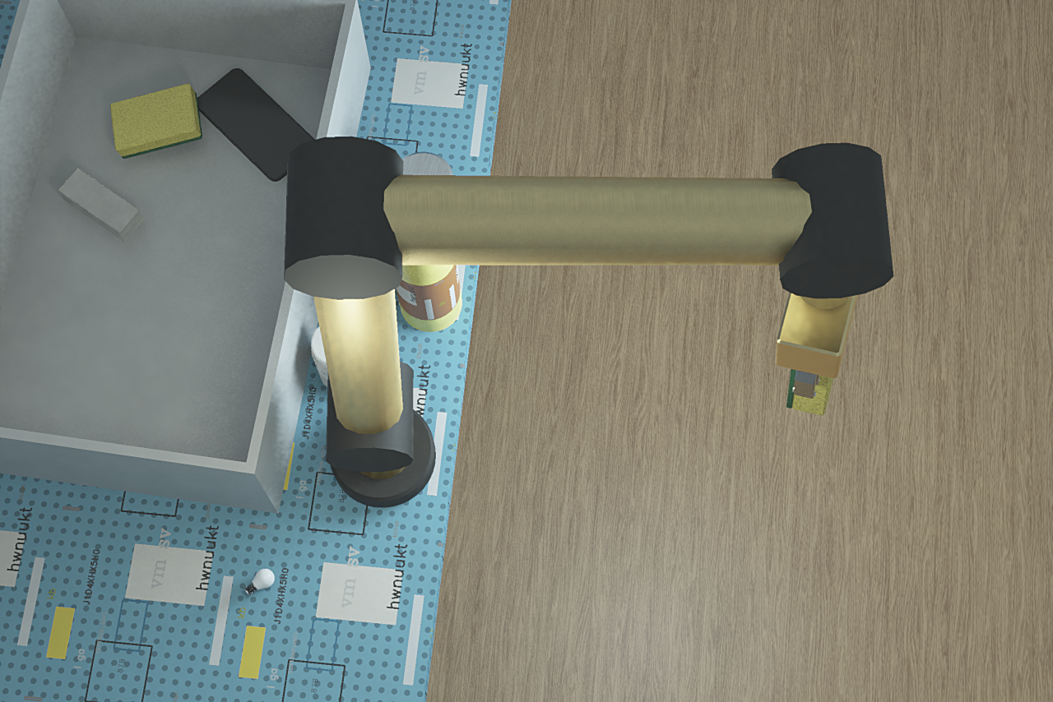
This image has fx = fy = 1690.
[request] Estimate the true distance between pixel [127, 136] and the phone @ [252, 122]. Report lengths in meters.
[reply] Approximately 0.16 m.
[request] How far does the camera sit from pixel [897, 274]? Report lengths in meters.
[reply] Close to 3.05 m.
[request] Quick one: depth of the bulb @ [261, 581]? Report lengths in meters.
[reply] Close to 1.94 m.
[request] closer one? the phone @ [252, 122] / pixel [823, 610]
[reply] The phone @ [252, 122] is closest.
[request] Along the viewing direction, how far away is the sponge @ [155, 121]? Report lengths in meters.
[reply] It's roughly 2.12 m from the lens.
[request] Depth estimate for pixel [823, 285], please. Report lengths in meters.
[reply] The camera is 1.43 m from pixel [823, 285].
